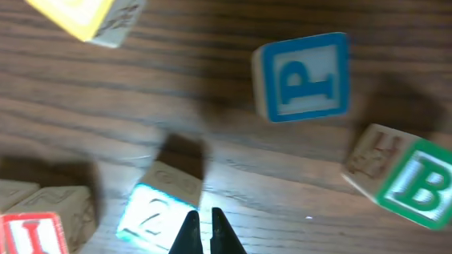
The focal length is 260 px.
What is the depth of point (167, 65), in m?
0.128
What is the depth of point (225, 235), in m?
0.074
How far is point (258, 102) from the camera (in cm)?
12.3
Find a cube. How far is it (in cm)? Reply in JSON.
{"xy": [401, 168], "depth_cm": 10.0}
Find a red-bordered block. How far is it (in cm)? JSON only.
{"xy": [35, 235], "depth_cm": 12.2}
